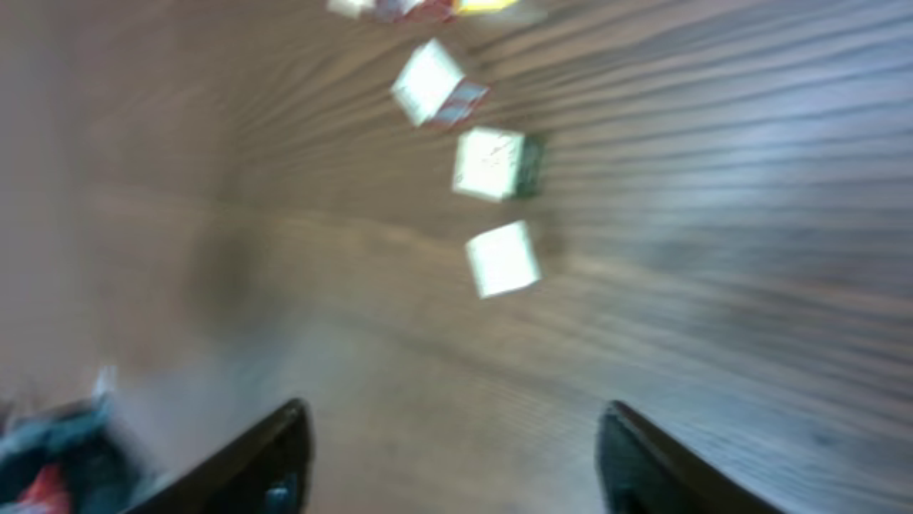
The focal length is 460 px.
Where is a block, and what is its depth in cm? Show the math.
Pixel: (500, 249)
Edges: (494, 229), (511, 290)
Span in pixels = sqrt((511 - 494)^2 + (290 - 229)^2) = 63 px
Physical span ≈ 3.1 cm
Depth = focal length * physical span / span in pixels = 460 * 3.1 / 63 = 22.6 cm
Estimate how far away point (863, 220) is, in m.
0.164
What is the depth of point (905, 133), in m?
0.156
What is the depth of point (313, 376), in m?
0.395
